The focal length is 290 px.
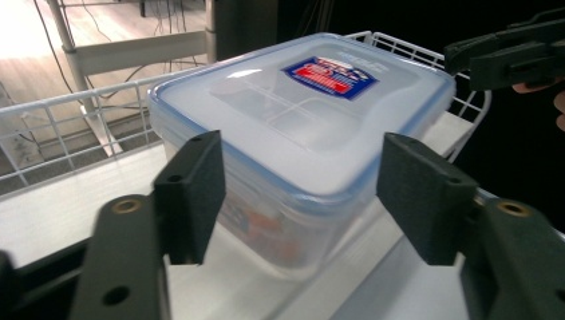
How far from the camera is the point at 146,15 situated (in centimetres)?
263.7

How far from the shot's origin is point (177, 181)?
7.6cm

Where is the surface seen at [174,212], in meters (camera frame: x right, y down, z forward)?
(-0.029, 0.014, 0.078)

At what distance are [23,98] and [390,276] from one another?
2084mm

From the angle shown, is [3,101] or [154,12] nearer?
[3,101]

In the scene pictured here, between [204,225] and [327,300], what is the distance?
11.56 inches

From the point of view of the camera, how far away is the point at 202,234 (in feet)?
0.285

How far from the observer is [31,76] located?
1798 millimetres

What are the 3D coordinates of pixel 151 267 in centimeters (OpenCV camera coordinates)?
(-2.5, 2.0, 5.5)

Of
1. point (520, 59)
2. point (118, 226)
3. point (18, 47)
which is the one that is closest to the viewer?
point (118, 226)

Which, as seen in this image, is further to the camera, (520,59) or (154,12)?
(154,12)

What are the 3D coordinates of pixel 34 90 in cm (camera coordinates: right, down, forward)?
(-145.6, -40.8, 169.2)

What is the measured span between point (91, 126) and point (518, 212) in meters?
1.764

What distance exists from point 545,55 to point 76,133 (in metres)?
1.779

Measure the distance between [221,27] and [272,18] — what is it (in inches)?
12.72

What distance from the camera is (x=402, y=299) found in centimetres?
36.3

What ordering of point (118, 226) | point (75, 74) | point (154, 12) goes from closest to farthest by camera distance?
point (118, 226)
point (75, 74)
point (154, 12)

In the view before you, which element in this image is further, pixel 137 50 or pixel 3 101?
pixel 137 50

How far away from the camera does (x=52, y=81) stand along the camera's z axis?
1797 mm

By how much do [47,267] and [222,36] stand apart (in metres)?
1.458

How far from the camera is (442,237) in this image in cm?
8.1

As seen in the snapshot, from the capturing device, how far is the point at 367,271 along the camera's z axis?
1.205 ft

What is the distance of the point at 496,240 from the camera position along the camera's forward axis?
6.3cm
